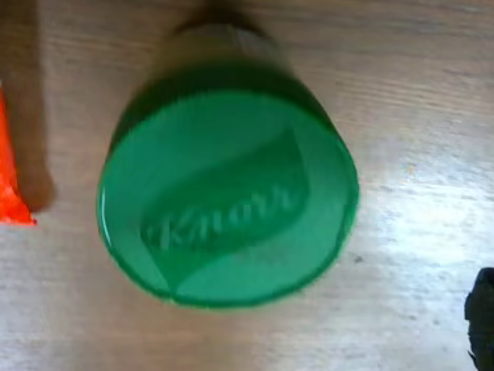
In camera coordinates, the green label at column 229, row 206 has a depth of 4.2 in.
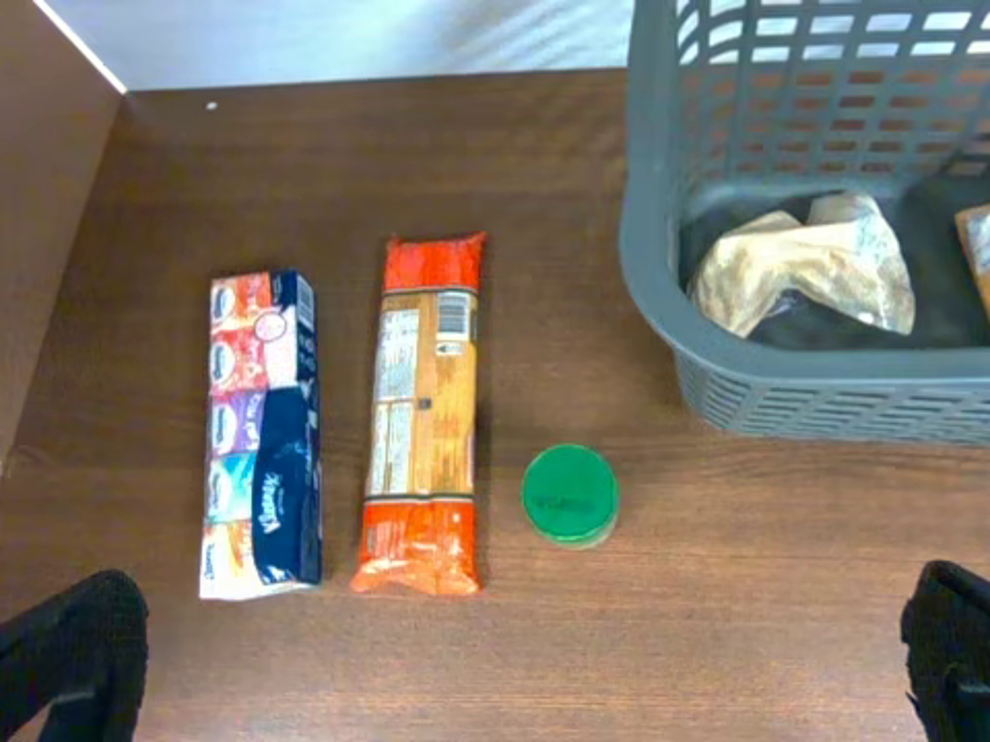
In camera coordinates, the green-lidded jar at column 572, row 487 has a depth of 18.0 in.
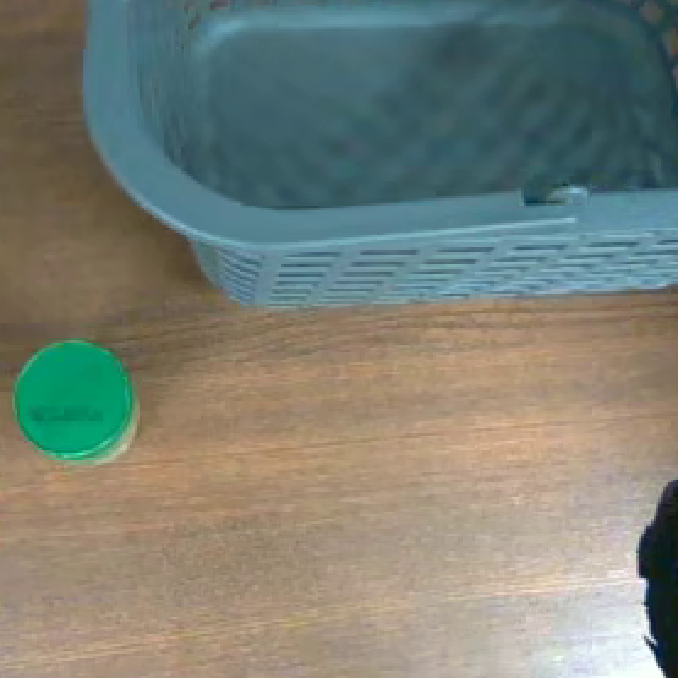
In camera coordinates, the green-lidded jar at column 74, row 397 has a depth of 17.5 in.
